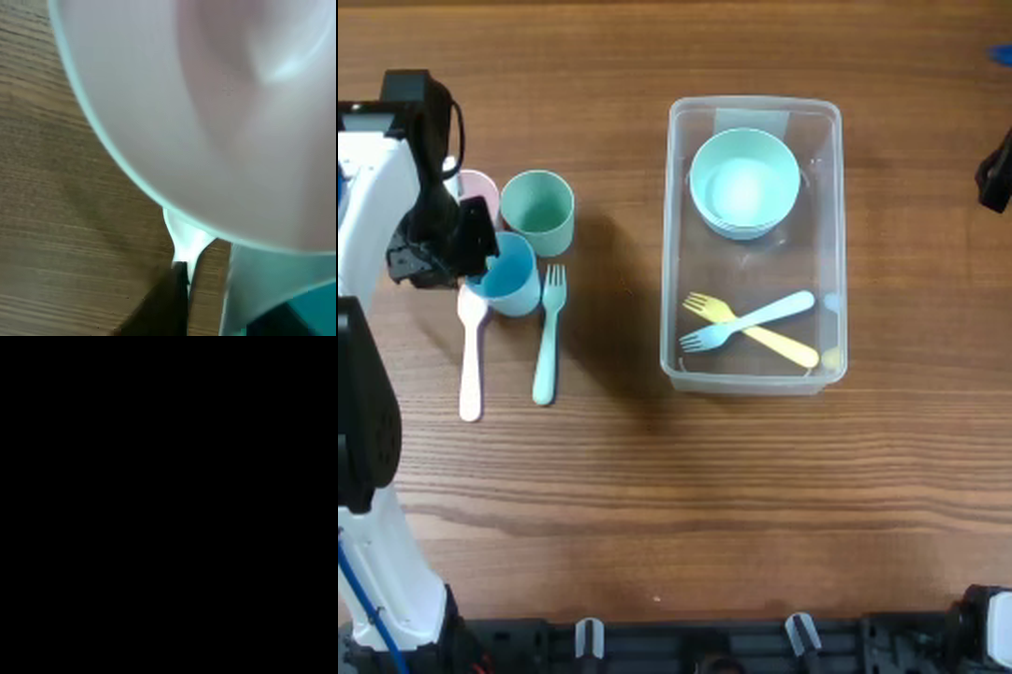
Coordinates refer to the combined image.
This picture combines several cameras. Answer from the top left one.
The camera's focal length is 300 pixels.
I need the depth offset of the spot at (65, 265) relative to the spot at (218, 211), please. Use mm.
=> ~127 mm
how far between the spot at (43, 135) and the spot at (65, 265)
Use mm.
=> ~79 mm
Assess if the spot at (103, 319) is at a larger distance from the camera than the spot at (80, 121). (yes/no)
=> yes
Answer this for the image: the spot at (193, 53) closer to the camera than the spot at (43, 135)? (yes/no)
=> yes
what depth is the spot at (295, 89) at
Use mm.
=> ~107 mm
